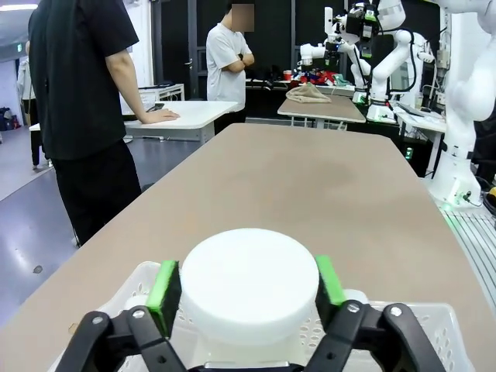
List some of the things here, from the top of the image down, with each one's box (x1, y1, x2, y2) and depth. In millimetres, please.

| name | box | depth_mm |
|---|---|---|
| red cup | [283, 71, 292, 81] | 4028 |
| beige cloth | [286, 84, 332, 103] | 2358 |
| white plastic basket | [49, 262, 475, 372] | 182 |

